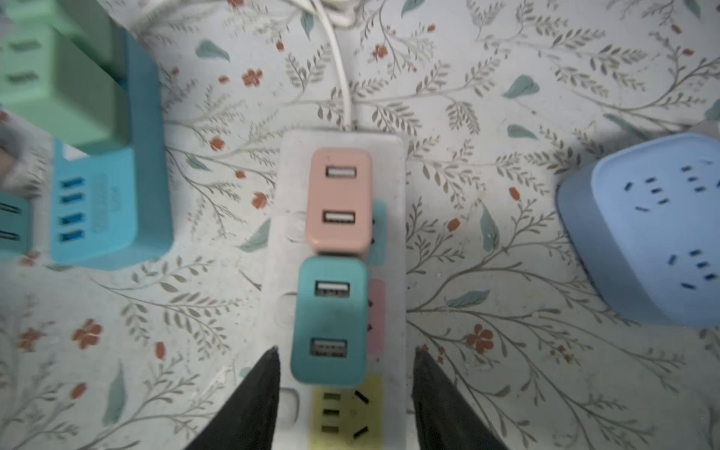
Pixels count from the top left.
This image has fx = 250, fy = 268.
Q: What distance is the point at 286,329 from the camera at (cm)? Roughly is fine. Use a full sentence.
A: The distance from the camera to the point at 286,329 is 13 cm.
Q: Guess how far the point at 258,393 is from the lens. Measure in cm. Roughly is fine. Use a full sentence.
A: The distance from the camera to the point at 258,393 is 7 cm.
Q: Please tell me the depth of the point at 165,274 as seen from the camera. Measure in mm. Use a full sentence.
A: The estimated depth of the point at 165,274 from the camera is 167 mm.
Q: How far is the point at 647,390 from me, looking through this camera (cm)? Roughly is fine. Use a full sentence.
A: Seen from the camera, the point at 647,390 lies at a depth of 15 cm.
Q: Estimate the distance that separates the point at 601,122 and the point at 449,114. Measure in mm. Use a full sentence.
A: The actual distance between the point at 601,122 and the point at 449,114 is close to 116 mm.
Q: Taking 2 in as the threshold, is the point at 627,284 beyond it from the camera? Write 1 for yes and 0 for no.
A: 1
